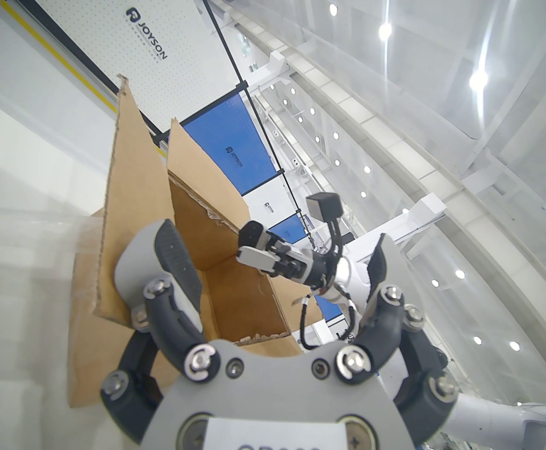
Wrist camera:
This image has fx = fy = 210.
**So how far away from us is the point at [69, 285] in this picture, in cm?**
Depth: 23.3 centimetres.

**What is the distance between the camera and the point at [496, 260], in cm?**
Around 444.9 centimetres.

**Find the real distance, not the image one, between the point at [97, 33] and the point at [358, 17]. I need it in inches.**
268.4 inches or so.

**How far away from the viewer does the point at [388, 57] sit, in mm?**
I'd say 5194 millimetres.

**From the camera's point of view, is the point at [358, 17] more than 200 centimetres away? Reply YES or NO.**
YES.

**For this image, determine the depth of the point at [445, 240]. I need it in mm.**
About 5784 millimetres from the camera.

